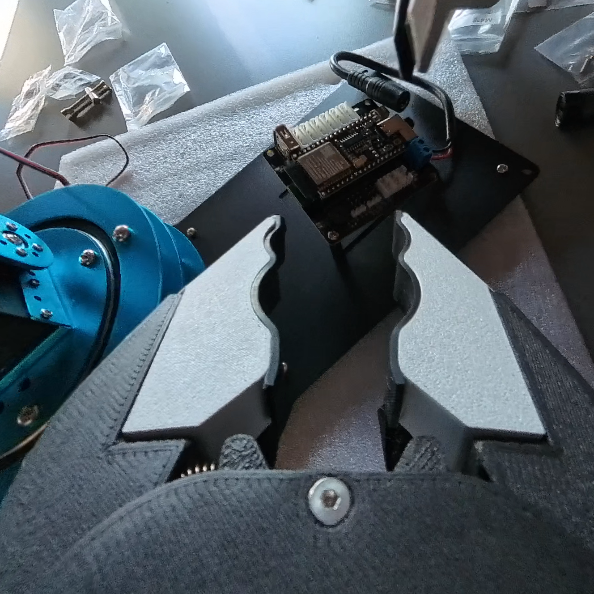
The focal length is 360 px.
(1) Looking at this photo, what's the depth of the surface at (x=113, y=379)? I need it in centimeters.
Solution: The surface at (x=113, y=379) sits about 8.0 cm away.
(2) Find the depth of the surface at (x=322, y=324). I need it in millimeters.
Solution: Roughly 173 mm from the viewpoint.
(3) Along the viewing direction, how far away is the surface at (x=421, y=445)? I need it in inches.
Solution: I'd estimate 2.4 in.
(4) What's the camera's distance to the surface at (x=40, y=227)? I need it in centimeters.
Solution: Around 15.9 cm.
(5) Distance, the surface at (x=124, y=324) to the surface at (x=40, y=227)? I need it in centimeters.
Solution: approx 7.2 cm
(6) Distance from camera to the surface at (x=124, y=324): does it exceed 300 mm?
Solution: no
